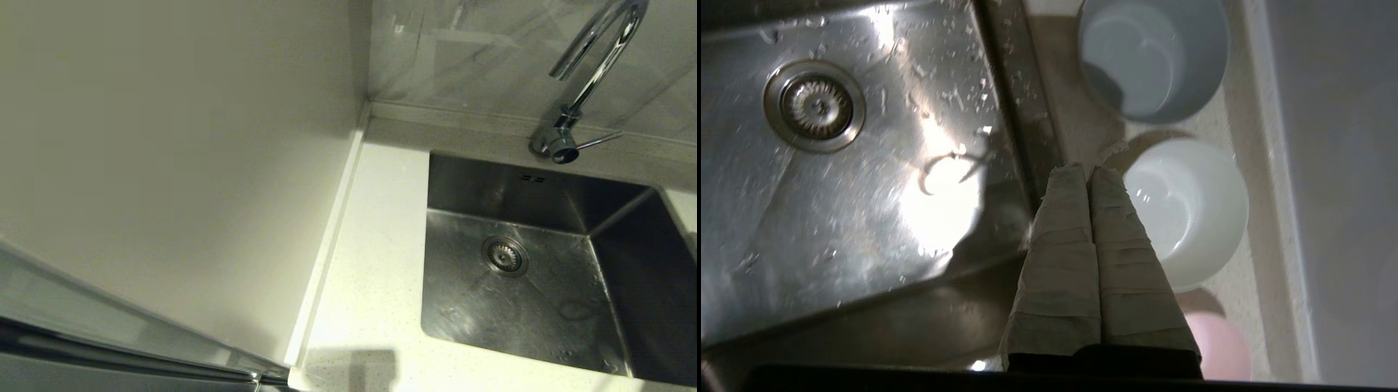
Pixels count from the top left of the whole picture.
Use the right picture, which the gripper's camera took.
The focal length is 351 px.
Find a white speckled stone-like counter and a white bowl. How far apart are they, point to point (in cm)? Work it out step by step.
White speckled stone-like counter: at (1077, 116), depth ~ 30.1 cm
White bowl: at (1188, 209), depth ~ 32.7 cm
Difference across the image ~ 13.3 cm
Depth difference = 32.7 - 30.1 = 2.6 cm
Distance = sqrt(difference across the image**2 + depth difference**2) = sqrt(13.3**2 + 2.6**2) = 13.6 cm
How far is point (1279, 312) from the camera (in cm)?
34.4
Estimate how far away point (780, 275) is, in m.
0.460
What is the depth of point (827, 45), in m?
0.448
